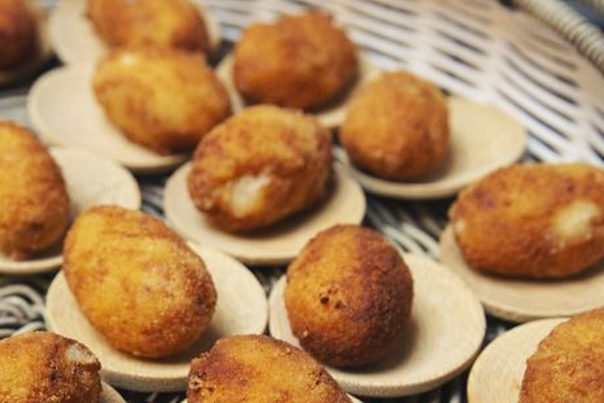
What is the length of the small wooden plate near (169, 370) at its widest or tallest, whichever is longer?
6.3 centimeters
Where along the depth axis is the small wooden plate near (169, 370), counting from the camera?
43.4 centimeters
